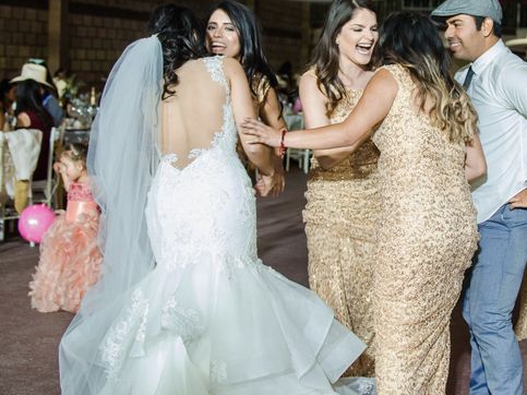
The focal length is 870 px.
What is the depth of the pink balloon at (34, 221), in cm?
617.6
